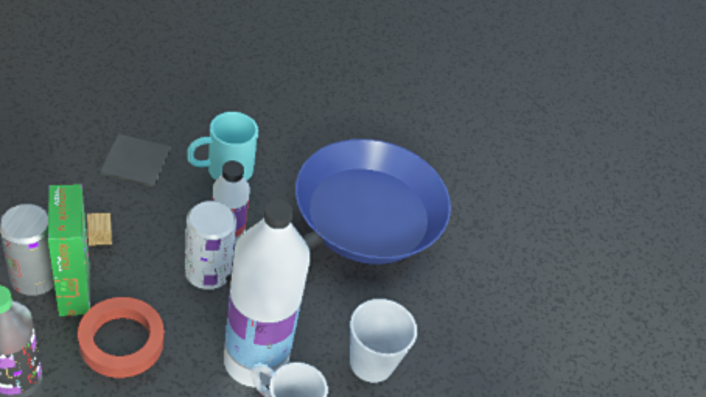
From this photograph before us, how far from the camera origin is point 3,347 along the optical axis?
1069 millimetres

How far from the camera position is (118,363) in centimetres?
119.0

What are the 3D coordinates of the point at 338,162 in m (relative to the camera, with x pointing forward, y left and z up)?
(1.497, 0.024, 0.057)

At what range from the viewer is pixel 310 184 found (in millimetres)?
1456

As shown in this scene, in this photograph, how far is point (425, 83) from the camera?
168.5 centimetres

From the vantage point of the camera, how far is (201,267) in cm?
127.5

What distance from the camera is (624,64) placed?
71.41 inches

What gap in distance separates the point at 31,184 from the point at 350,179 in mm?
488

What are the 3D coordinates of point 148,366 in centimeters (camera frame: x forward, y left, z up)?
(121.7, 26.9, -22.1)

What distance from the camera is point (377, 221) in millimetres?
1446

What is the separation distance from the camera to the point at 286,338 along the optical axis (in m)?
1.17

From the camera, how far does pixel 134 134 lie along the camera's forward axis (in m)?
1.49

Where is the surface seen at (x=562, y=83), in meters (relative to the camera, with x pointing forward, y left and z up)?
(1.747, -0.386, 0.212)

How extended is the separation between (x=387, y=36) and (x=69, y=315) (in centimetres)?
81.5
